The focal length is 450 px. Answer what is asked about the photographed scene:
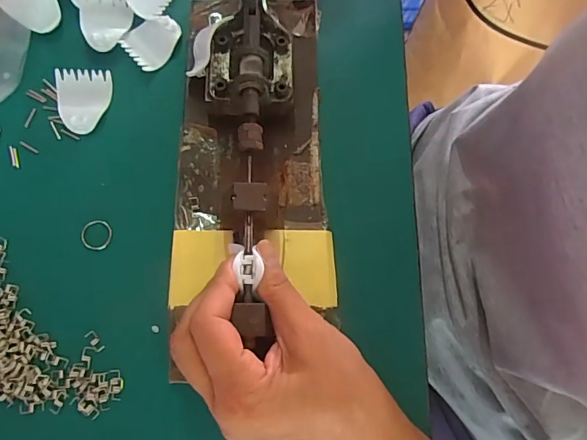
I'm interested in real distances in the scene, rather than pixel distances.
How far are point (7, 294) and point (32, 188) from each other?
75mm

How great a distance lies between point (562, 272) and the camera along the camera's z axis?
0.234 metres

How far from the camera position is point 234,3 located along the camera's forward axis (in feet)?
1.131

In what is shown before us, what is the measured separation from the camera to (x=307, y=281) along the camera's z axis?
11.65 inches

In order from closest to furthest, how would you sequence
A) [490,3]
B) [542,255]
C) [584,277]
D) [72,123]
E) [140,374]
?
1. [584,277]
2. [542,255]
3. [140,374]
4. [72,123]
5. [490,3]

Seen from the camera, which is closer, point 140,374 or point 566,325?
point 566,325

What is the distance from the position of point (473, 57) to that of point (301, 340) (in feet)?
2.799

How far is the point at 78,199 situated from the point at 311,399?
0.208 m

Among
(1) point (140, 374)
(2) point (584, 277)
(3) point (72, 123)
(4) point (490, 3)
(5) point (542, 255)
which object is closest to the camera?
(2) point (584, 277)

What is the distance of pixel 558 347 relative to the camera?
0.237m

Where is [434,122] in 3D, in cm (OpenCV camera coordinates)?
(13.7, -9.6, 45.1)

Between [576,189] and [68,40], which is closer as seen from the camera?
[576,189]

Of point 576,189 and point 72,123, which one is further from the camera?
point 72,123

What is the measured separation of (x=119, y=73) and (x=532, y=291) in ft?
1.012

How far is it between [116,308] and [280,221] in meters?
0.124

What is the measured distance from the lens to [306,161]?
1.045 ft

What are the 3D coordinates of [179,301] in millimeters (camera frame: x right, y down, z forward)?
(-74, 53, 284)

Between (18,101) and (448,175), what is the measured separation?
0.337m

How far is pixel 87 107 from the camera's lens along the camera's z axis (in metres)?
0.315

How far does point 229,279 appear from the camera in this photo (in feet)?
0.790

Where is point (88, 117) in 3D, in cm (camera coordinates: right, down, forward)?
(-14.9, -7.4, 31.4)

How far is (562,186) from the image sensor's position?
0.758 ft

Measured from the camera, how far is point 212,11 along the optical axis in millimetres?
341
